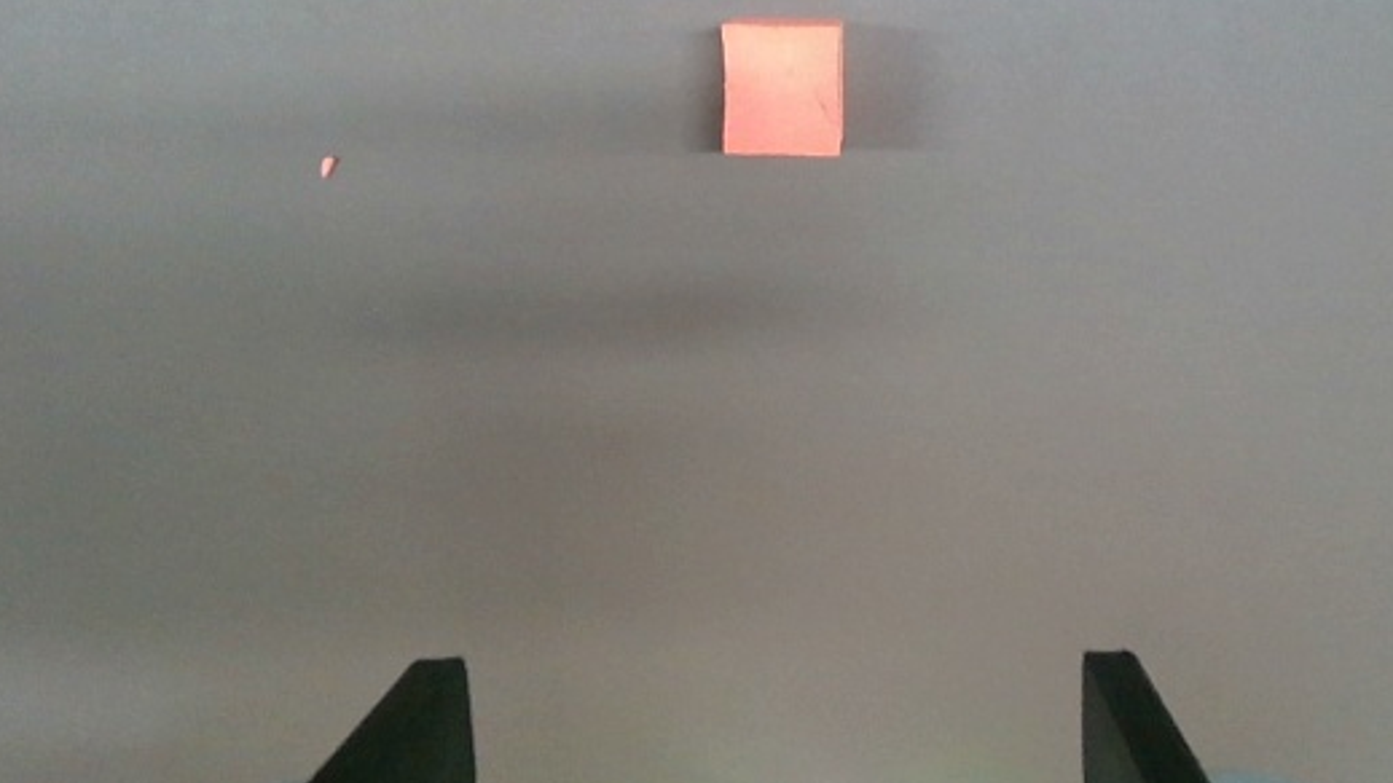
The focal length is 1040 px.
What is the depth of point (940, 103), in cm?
56.1
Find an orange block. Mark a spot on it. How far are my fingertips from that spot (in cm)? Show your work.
Where the fingertips would meet: pixel (778, 669), depth ≈ 16.4 cm
Orange block: pixel (782, 60), depth ≈ 52.9 cm
Ahead = object depth - fingertip depth = 52.9 - 16.4 = 36.5 cm
Right of the fingertips ≈ -2.2 cm
Down from the fingertips ≈ -17.7 cm
Distance = sqrt(ahead^2 + right^2 + down^2) = sqrt(36.5^2 + (-2.2)^2 + (-17.7)^2) = 40.6 cm
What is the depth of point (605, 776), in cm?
69.9
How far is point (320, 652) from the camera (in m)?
0.676
